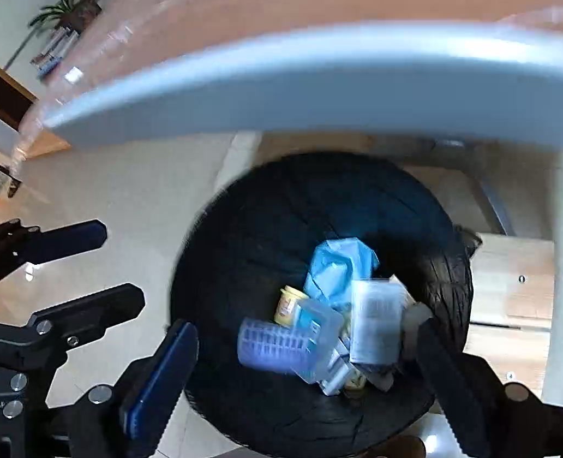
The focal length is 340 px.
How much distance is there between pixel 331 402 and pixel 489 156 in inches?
34.81

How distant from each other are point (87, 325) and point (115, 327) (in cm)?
129.0

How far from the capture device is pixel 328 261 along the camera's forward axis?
0.352 m

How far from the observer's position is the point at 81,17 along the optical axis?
1.211m

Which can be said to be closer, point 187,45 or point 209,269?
point 187,45

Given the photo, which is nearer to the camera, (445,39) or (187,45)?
(445,39)

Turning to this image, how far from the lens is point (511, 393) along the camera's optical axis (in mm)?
64

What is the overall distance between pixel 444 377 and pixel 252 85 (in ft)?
0.342

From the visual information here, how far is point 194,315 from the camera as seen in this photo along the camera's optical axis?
28.9cm

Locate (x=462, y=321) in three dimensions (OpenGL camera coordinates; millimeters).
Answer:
(109, -56, -177)

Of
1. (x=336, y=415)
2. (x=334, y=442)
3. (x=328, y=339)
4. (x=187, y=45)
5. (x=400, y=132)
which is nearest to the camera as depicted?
(x=400, y=132)

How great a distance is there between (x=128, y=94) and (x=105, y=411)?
0.118 meters

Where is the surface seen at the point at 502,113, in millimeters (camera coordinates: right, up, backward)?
(57, 31, -70)

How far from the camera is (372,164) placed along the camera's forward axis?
9.12 inches

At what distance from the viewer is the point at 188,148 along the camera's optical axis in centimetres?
137.1

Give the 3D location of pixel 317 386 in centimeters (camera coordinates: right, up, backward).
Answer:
(3.8, -17.5, -34.3)

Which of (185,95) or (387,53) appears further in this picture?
(185,95)

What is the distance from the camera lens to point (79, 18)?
120.5 centimetres

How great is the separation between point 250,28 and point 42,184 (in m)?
2.637

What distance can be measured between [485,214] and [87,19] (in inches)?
75.03

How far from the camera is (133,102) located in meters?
0.123

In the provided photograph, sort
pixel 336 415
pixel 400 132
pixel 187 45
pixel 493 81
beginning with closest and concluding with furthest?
pixel 493 81, pixel 400 132, pixel 187 45, pixel 336 415

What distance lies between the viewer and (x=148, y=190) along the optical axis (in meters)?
1.377
